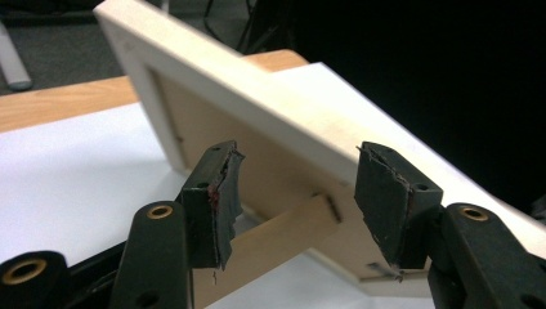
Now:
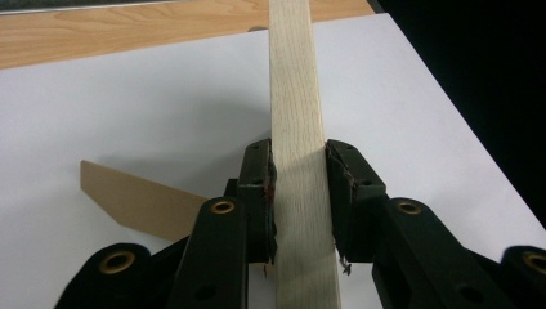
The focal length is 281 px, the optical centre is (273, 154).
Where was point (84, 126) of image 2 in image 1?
[69, 172]
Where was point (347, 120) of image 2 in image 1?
hidden
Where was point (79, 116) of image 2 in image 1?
[64, 164]
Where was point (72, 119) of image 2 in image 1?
[57, 167]
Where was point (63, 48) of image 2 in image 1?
[44, 117]
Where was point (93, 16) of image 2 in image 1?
[70, 90]
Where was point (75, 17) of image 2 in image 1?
[54, 93]
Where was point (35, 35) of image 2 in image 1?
[17, 110]
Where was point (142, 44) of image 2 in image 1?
[116, 106]
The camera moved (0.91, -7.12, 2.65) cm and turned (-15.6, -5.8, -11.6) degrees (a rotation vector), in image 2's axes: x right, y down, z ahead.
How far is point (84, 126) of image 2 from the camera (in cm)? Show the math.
Match in image 1: (69, 172)
Lens distortion: small
Without the rotation = (69, 172) rotated by (15.6, 5.8, 11.6) degrees = (111, 58)
Parallax in y = 58 − 126 = -68 px
Pixels from centre = 58 − 154 = -96 px
Depth = (focal length × move down − pixels from centre × move ahead) / parallax = (281 × (-7.12) − (-96) × 2.65) / (-68) = (-2000.72 − (-254.4)) / (-68) = -1746.32 / (-68) = 25.7 cm
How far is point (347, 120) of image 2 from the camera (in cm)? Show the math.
Match in image 1: hidden, so can't triangulate
Depth ≈ 36.3 cm
